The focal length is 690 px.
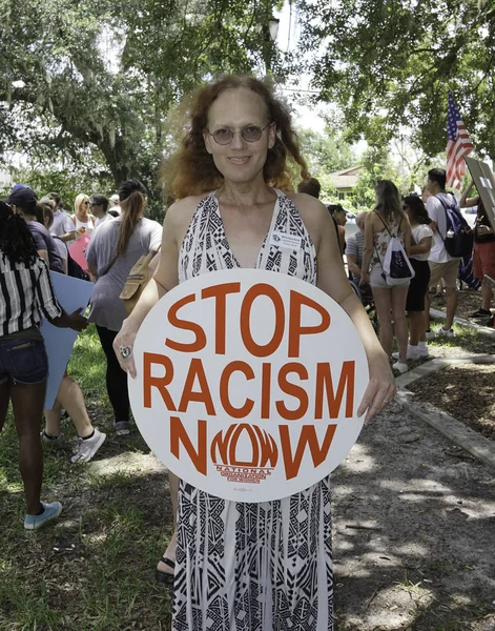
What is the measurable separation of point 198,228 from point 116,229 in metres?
3.00

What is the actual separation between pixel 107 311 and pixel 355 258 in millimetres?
4071

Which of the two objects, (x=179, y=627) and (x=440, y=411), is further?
(x=440, y=411)

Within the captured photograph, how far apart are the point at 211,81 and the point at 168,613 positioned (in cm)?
221

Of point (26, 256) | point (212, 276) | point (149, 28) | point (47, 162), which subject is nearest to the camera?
point (212, 276)

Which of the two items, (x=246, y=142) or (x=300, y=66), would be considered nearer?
(x=246, y=142)

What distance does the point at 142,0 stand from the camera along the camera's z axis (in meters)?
11.9

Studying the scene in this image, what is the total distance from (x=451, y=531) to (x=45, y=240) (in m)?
3.18

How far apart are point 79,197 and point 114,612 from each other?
28.8ft

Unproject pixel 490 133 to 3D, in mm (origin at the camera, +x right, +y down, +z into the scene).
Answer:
(5383, -4043, 15258)

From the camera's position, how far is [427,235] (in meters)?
7.04

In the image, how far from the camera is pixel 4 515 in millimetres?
3977

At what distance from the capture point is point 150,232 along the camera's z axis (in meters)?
4.95

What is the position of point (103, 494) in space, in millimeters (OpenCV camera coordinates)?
(-888, 1105, 4242)

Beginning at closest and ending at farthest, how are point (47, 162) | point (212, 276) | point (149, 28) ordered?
point (212, 276), point (149, 28), point (47, 162)

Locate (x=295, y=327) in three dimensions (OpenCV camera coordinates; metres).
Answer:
(0.14, 0.03, 1.95)

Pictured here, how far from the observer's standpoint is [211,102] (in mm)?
2256

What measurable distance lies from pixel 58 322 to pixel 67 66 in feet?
56.4

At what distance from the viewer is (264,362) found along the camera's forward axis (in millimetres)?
1963

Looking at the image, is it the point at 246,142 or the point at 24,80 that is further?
the point at 24,80

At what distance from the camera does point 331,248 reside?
2223 millimetres

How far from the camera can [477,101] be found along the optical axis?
48.7ft

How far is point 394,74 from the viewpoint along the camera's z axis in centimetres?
1170
